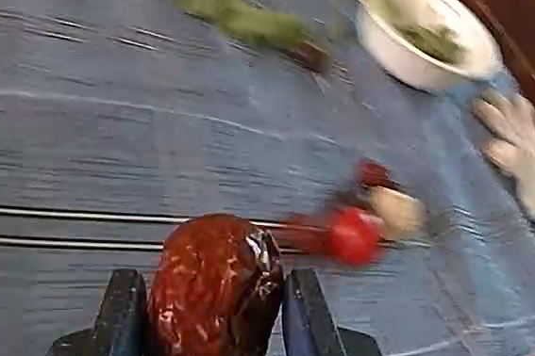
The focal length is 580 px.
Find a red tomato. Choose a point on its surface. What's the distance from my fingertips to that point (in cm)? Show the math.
Where the fingertips would meet: pixel (213, 286), depth ≈ 13.1 cm
Red tomato: pixel (352, 231), depth ≈ 30.1 cm
Ahead = object depth - fingertip depth = 30.1 - 13.1 = 17.0 cm
Right of the fingertips ≈ 7.4 cm
Down from the fingertips ≈ 1.6 cm
Total distance = sqrt(ahead^2 + right^2 + down^2) = sqrt(17.0^2 + 7.4^2 + 1.6^2) = 18.6 cm
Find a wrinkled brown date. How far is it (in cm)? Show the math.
Location: (216, 285)
Edges: (149, 303), (268, 337)
Span in the image = sqrt((268 - 149)^2 + (337 - 303)^2) = 124 px
Physical span ≈ 2.5 cm
Depth = focal length * physical span / span in the image = 580 * 2.5 / 124 = 11.7 cm
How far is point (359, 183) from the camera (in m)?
0.362
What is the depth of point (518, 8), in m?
0.918
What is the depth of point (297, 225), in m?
0.301
